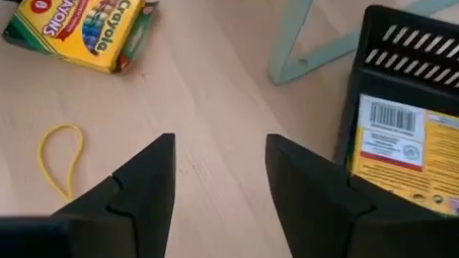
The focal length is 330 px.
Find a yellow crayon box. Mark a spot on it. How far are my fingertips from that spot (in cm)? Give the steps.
Where the fingertips would meet: at (226, 148), depth: about 10.9 cm
Yellow crayon box: at (77, 16), depth: about 26.9 cm
Ahead = object depth - fingertip depth = 26.9 - 10.9 = 16.0 cm
Right of the fingertips: about -10.6 cm
Down from the fingertips: about -8.1 cm
Distance = sqrt(ahead^2 + right^2 + down^2) = sqrt(16.0^2 + (-10.6)^2 + (-8.1)^2) = 20.8 cm
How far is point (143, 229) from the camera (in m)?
0.063
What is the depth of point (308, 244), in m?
0.077
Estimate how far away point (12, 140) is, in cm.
24.3
